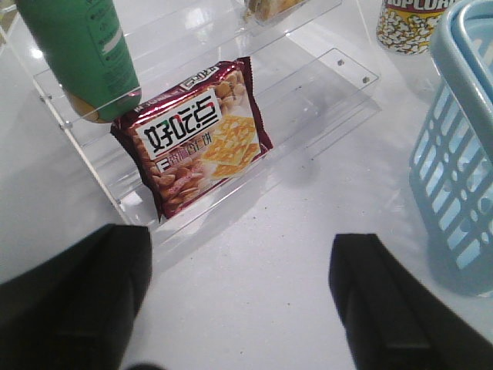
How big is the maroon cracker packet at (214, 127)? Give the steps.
Actual size ≈ 13.6 cm
Opposite edges: (139, 170), (256, 104)
Apparent size = √((256 - 139)² + (170 - 104)²) = 134 px
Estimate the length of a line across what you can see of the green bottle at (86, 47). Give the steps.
Actual size ≈ 6.5 cm
Opposite edges: (50, 68), (120, 29)
Apparent size = √((120 - 50)² + (68 - 29)²) = 80 px
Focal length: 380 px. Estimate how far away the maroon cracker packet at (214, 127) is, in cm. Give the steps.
Distance = focal length · actual size / apparent size = 380 · 13.6 / 134 = 38.6 cm
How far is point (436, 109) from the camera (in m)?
0.344
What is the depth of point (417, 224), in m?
0.400
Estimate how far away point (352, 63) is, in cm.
54.1
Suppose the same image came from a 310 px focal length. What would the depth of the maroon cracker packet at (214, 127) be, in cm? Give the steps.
Distance = focal length · actual size / apparent size = 310 · 13.6 / 134 = 31.5 cm
